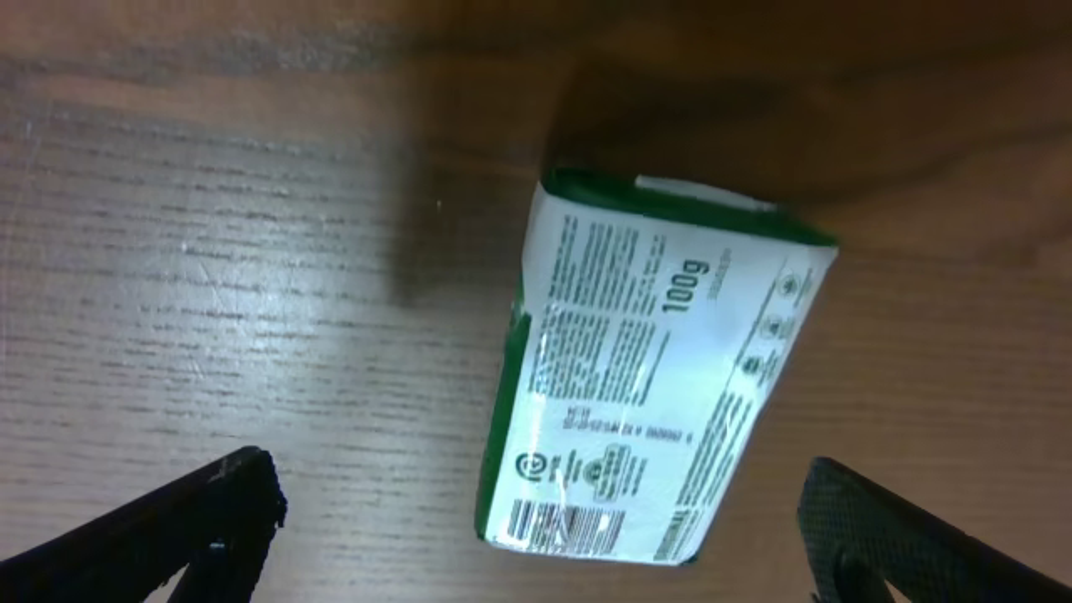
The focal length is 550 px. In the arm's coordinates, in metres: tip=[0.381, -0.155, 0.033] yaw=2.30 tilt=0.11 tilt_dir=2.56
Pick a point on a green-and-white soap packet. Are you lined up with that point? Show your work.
Green-and-white soap packet: pixel (645, 389)
Spot straight below the gripper: (521, 436)
Offset right in the image ~ 0.025 m
Offset up in the image ~ 0.011 m
Image right, in the arm's axes = (cos(yaw), sin(yaw)) = (cos(2.30), sin(2.30)) = (-0.666, 0.746)
Image up, in the arm's axes = (-sin(yaw), cos(yaw)) = (-0.746, -0.666)
Move = offset right * image right + offset up * image up = 0.025 * (-0.666, 0.746) + 0.011 * (-0.746, -0.666) = (-0.025, 0.011) m
Target = tip + move = (0.381, -0.155) + (-0.025, 0.011) = (0.356, -0.144) m
Distance to move = sqrt((-0.025)**2 + 0.011**2) = 0.027 m
Lined up (within 0.02 m)? 0.027 >= 0.02, so no
